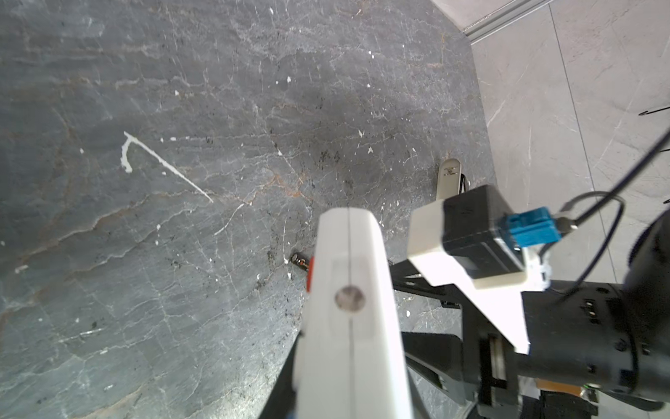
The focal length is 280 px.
Ranking the surface at column 641, row 20 and the surface at column 632, row 377 by depth, the farther comes out as the surface at column 641, row 20.
Looking at the surface at column 321, row 82 and the surface at column 186, row 338, what sits nearer the lens is the surface at column 186, row 338.
Going straight from the surface at column 186, row 338 to the surface at column 632, row 377 covers 26.2 centimeters.
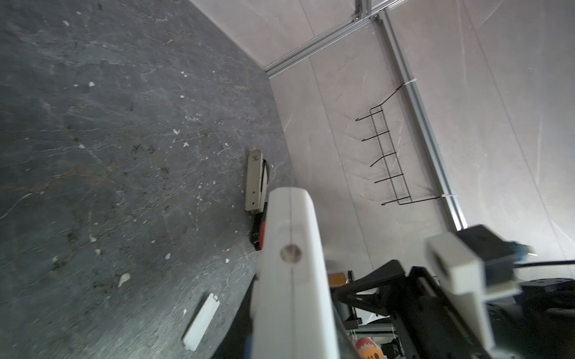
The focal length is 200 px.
Ranking the surface at column 80, row 236 and the surface at column 238, row 290 by depth, the farther comes out as the surface at column 238, row 290.
Looking at the surface at column 425, row 194 and the surface at column 66, row 293, what sits nearer the lens is the surface at column 66, row 293.
Going straight from the surface at column 465, row 322 to the surface at column 80, row 236 covers 36.0 centimeters.
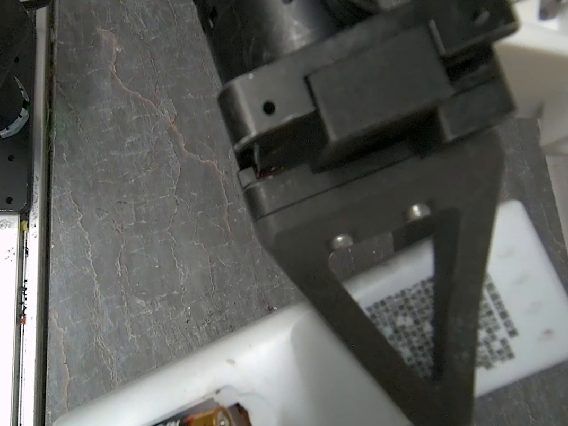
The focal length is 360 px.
Ranking the surface at column 156, row 51 and the surface at column 520, row 354 by depth, the farther comes out as the surface at column 156, row 51.
Looking at the surface at column 259, row 394 and the surface at column 47, row 86, what sits nearer the lens is the surface at column 259, row 394.
Going straight from the surface at column 156, row 51 to the surface at column 520, row 354 covers 43.3 centimeters.
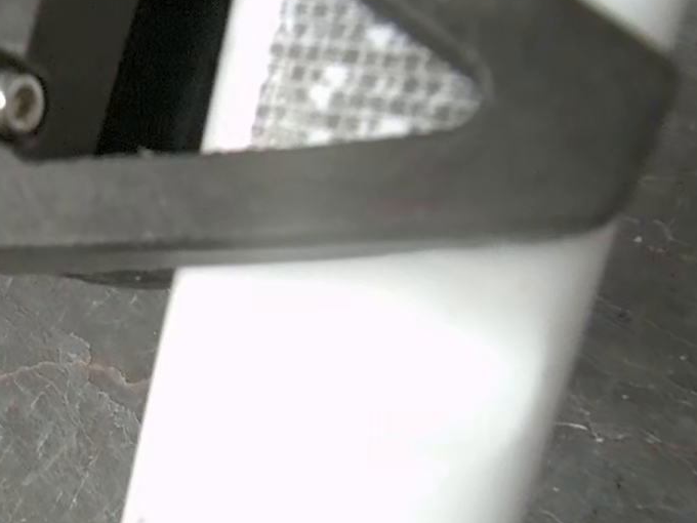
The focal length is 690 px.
Going straight from the surface at column 679, row 316 to the surface at column 449, row 152 covers 30.4 centimeters.
